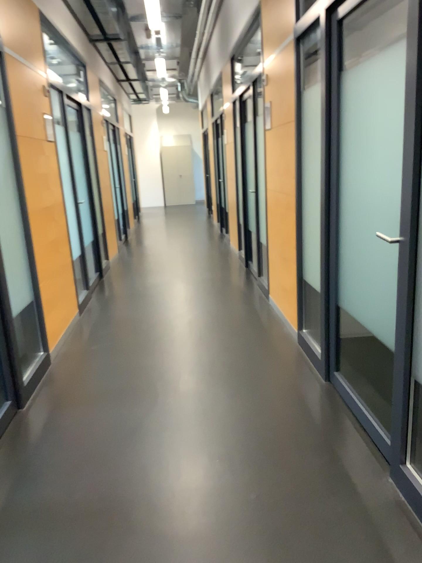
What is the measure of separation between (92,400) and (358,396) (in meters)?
1.53

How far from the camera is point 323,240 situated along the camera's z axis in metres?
2.78

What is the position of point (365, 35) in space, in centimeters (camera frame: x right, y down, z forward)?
(106, -169, 327)

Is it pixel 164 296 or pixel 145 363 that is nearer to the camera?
pixel 145 363

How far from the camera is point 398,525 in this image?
1.76 meters

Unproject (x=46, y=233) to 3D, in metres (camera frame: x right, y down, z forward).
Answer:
(-1.24, -0.35, 3.53)

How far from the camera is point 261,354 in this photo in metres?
3.36

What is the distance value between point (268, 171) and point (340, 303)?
150cm

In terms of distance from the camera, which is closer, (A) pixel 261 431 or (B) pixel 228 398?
(A) pixel 261 431

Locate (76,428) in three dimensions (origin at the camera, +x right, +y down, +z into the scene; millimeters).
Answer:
(-717, 792, 2514)

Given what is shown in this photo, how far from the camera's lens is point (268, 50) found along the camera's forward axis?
3428mm

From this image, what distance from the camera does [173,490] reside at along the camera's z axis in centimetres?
201

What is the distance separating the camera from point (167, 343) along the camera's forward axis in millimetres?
3656

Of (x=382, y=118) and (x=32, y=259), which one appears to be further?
(x=32, y=259)

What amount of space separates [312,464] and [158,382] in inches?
47.0

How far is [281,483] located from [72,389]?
1527 millimetres

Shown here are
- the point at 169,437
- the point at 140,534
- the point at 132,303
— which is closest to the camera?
the point at 140,534

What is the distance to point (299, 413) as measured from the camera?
8.35ft

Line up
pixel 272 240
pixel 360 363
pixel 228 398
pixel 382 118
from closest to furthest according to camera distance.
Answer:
pixel 382 118 < pixel 228 398 < pixel 360 363 < pixel 272 240

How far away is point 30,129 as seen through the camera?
347cm

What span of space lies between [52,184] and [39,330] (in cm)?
128

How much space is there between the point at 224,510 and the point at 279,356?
5.04ft

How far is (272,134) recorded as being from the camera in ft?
11.8
